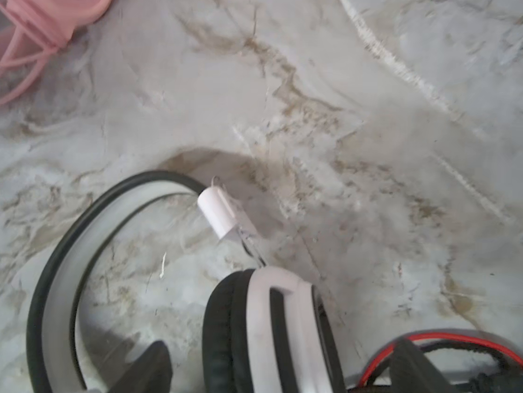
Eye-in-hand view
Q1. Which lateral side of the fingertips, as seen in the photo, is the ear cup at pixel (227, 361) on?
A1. left

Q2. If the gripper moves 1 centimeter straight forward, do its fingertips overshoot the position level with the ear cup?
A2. nope

